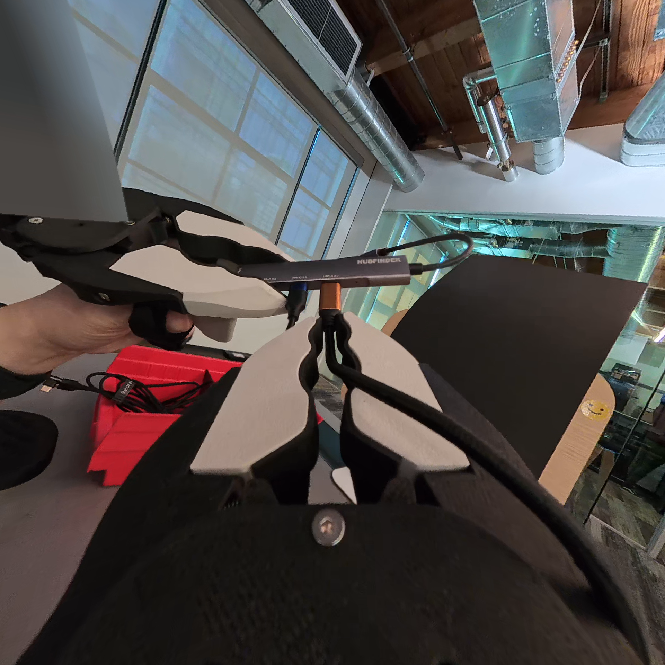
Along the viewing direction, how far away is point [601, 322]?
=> Point [601, 322] sits about 40.4 centimeters away.
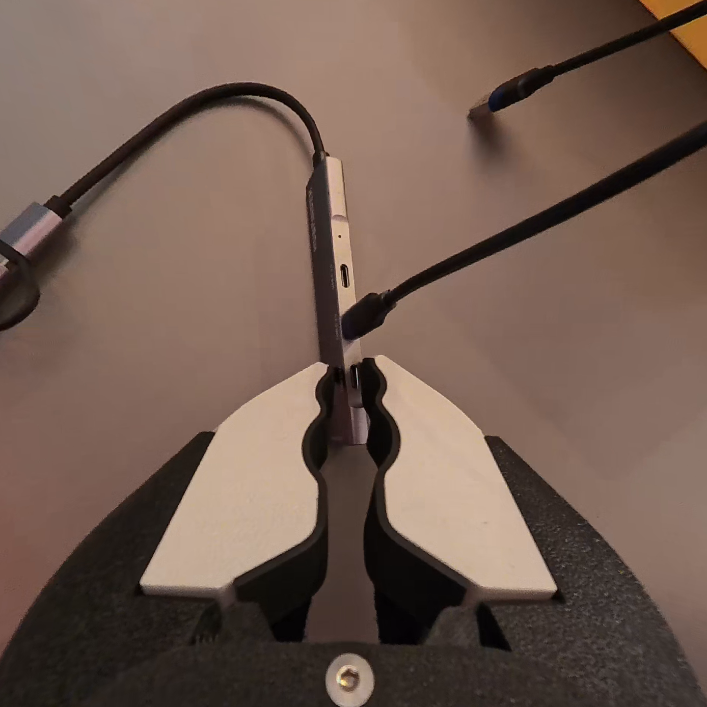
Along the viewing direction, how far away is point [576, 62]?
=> Point [576, 62] sits about 19.7 centimeters away.
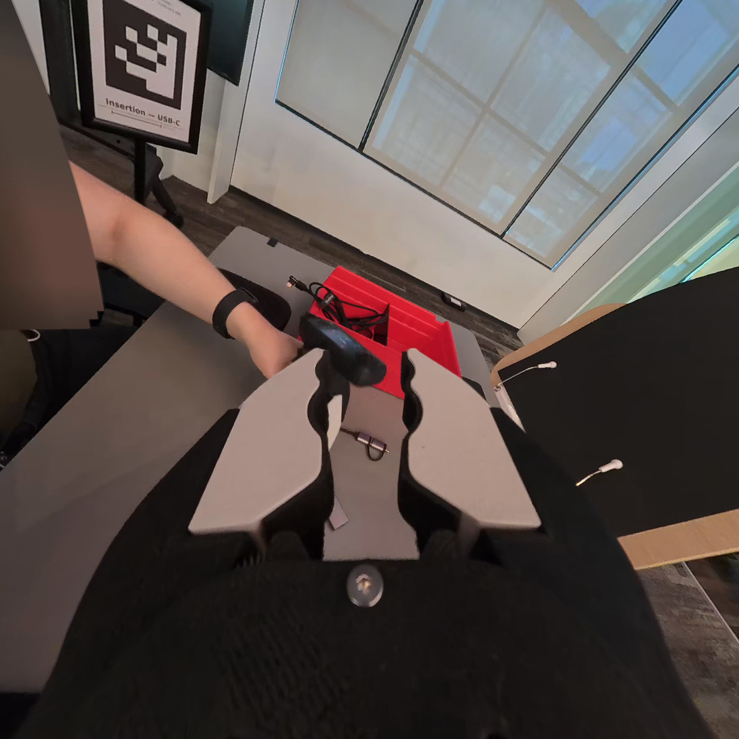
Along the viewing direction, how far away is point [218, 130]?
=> Point [218, 130] sits about 208.9 centimeters away.
